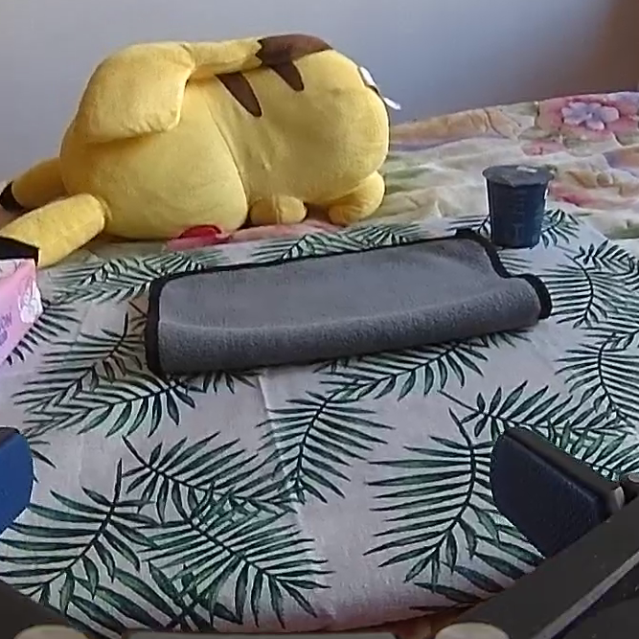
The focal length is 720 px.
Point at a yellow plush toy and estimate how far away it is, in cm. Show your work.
Location: (220, 156)
Edge pixels: (60, 146), (390, 127)
Size in pixels = √((390 - 60)² + (146 - 127)²) = 331 px
Real size ≈ 36.5 cm
Distance = focal length · real size / size in pixels = 720 · 36.5 / 331 = 79.4 cm
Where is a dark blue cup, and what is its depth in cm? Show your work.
Location: (516, 203)
Edge pixels: (517, 166), (517, 248)
Size in pixels = 248 - 166 = 82 px
Real size ≈ 7.4 cm
Distance = focal length · real size / size in pixels = 720 · 7.4 / 82 = 65.0 cm
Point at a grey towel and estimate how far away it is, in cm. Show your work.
Location: (342, 309)
Edge pixels: (146, 333), (531, 276)
Size in pixels = √((531 - 146)² + (333 - 276)²) = 389 px
Real size ≈ 27.9 cm
Distance = focal length · real size / size in pixels = 720 · 27.9 / 389 = 51.6 cm
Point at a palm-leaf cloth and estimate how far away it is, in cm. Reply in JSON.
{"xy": [316, 449], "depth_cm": 37.8}
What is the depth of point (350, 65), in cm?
78.8
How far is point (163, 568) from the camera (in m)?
0.29
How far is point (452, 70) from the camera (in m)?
1.74
